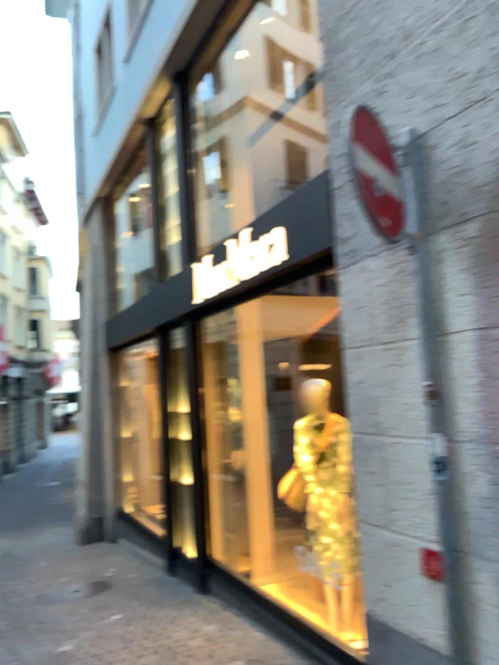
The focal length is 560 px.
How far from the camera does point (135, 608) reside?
15.2ft

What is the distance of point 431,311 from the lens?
92.4 inches

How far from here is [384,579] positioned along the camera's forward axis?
2.65 meters

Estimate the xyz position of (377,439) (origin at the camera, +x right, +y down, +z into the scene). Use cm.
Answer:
(62, 55, 269)

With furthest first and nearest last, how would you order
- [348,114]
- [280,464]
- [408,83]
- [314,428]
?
[280,464] → [314,428] → [348,114] → [408,83]

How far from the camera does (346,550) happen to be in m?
2.91

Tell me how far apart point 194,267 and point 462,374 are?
3053mm

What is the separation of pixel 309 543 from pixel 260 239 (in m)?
2.32

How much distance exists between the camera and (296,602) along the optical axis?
416 centimetres

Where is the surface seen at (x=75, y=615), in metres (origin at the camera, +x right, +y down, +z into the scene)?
(-1.43, 2.40, 4.62)

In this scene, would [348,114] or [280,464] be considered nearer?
[348,114]

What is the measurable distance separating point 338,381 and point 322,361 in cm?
24

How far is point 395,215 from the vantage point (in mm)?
2324

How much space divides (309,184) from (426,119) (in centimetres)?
91

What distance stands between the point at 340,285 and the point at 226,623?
2.82 metres

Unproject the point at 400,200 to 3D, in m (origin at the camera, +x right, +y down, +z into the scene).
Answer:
(0.67, -0.55, 2.47)

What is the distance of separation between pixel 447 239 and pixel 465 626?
1550mm

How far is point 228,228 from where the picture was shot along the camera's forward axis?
4777mm

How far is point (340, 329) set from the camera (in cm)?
295

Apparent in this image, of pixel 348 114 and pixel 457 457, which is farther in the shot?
pixel 348 114

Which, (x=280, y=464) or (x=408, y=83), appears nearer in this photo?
(x=408, y=83)

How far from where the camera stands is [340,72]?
2934 mm

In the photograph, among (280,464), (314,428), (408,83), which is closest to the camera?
(408,83)
